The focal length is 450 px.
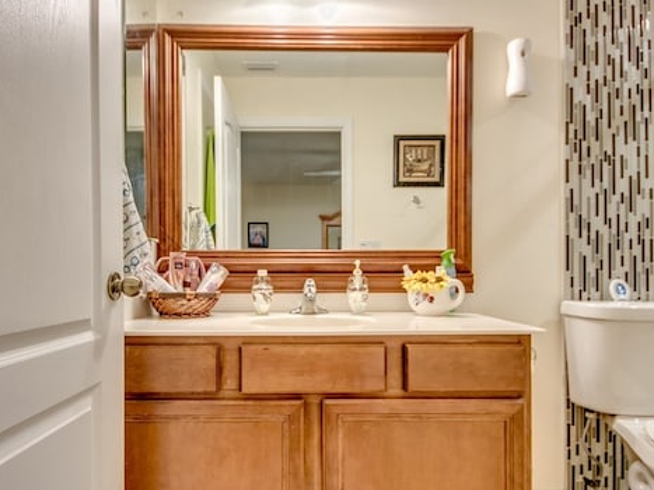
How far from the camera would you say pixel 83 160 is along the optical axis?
831mm

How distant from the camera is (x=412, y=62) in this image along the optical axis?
184 centimetres

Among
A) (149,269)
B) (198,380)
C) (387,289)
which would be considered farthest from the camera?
(387,289)

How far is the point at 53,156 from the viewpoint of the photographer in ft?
2.42

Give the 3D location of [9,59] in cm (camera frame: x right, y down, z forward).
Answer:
(-45, -26, 64)

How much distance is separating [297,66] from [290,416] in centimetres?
132

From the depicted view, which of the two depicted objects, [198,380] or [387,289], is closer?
[198,380]

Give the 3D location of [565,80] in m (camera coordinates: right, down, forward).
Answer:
(0.94, -0.65, 1.85)

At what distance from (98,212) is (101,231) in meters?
0.04

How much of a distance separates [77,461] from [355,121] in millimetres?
1460

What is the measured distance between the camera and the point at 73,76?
31.6 inches

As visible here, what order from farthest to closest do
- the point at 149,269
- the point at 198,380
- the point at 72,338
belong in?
the point at 149,269, the point at 198,380, the point at 72,338

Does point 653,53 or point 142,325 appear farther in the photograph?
point 653,53

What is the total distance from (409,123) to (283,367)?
1107 mm

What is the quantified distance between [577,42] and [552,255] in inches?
33.4

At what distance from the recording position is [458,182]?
1.81 m

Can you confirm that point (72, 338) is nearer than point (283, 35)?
Yes

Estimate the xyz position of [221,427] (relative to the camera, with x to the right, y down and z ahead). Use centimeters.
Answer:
(-29, 51, 122)

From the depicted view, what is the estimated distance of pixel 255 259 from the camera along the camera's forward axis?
1767 millimetres

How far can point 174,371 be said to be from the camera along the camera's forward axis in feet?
4.01

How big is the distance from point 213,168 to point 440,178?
90 centimetres

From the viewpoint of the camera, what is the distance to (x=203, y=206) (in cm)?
179

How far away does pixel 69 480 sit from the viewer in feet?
2.51
